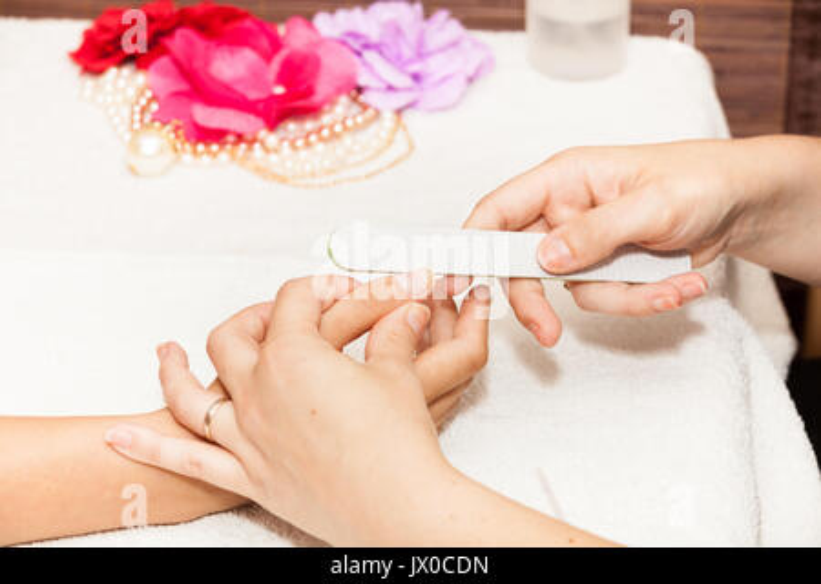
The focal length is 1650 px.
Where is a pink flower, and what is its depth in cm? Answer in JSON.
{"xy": [247, 77], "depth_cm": 92.5}
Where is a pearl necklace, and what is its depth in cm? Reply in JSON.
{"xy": [265, 150], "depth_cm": 92.6}
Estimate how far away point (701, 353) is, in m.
0.780
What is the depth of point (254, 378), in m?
0.687
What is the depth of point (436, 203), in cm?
88.7
